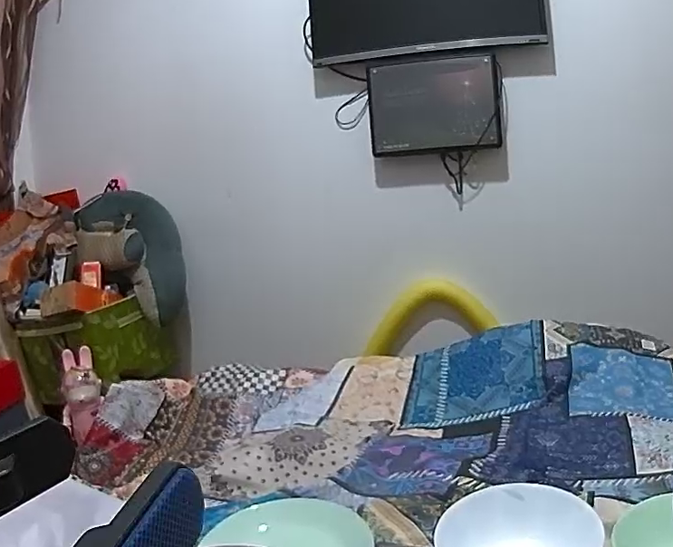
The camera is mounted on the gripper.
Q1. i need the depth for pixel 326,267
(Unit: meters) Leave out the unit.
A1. 1.893

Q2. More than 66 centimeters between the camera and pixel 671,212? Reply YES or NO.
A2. YES.

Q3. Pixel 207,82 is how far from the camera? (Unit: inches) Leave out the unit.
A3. 75.1

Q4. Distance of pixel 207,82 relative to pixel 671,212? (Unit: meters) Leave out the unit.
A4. 1.629

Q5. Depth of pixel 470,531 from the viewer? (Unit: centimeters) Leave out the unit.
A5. 45.8

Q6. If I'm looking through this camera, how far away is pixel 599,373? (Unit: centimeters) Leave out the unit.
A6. 83.0

